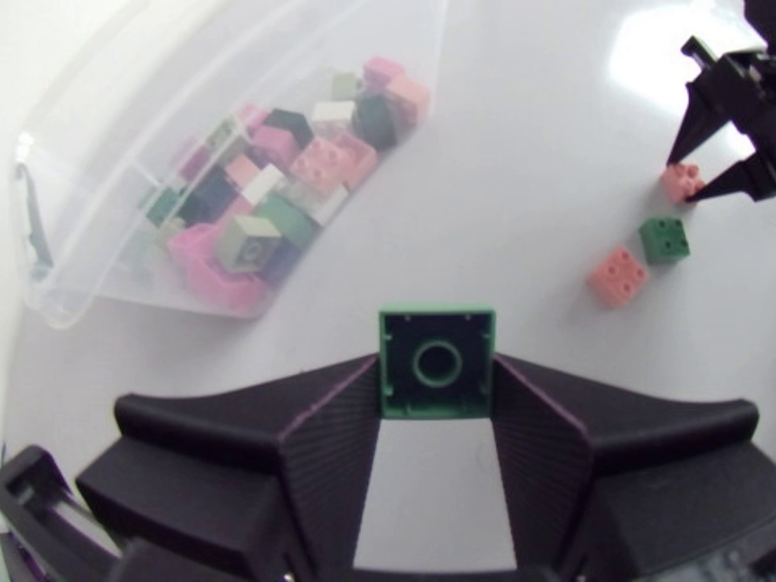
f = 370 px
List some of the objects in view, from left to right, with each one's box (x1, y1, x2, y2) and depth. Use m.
1. clear plastic bin: [11, 0, 445, 327], 0.106 m
2. bright pink toy block: [168, 223, 220, 268], 0.142 m
3. bright pink toy block: [173, 141, 210, 183], 0.107 m
4. bright pink toy block: [186, 257, 267, 315], 0.206 m
5. bright pink toy block: [225, 155, 260, 192], 0.142 m
6. bright pink toy block: [238, 103, 270, 136], 0.124 m
7. bright pink toy block: [252, 124, 301, 171], 0.155 m
8. bright pink toy block: [291, 137, 351, 196], 0.211 m
9. bright pink toy block: [333, 133, 378, 191], 0.247 m
10. bright pink toy block: [364, 57, 404, 92], 0.189 m
11. bright pink toy block: [385, 76, 430, 126], 0.248 m
12. bright pink toy block: [588, 247, 647, 309], 0.223 m
13. bright pink toy block: [661, 163, 705, 204], 0.246 m

